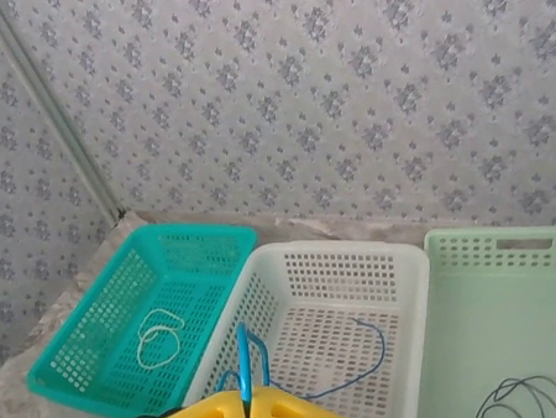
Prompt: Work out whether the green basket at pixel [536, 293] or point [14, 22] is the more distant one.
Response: point [14, 22]

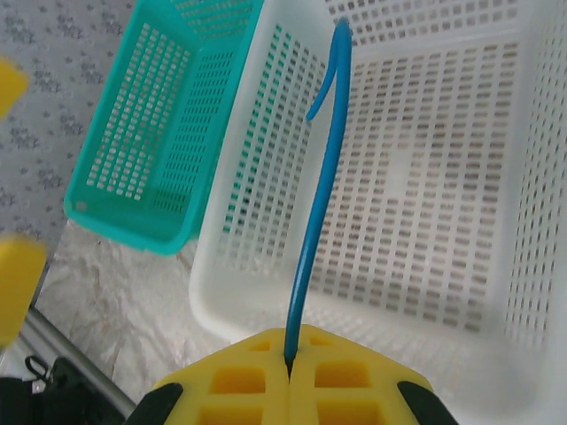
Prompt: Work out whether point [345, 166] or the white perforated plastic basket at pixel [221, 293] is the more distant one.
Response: point [345, 166]

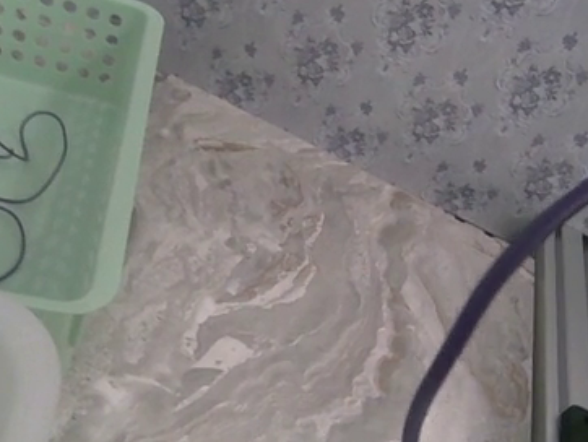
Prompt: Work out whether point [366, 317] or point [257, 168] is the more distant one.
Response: point [257, 168]

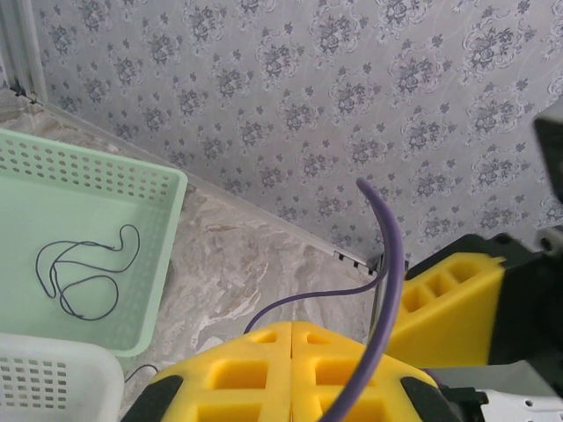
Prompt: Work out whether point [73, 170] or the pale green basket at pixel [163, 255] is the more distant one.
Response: point [73, 170]

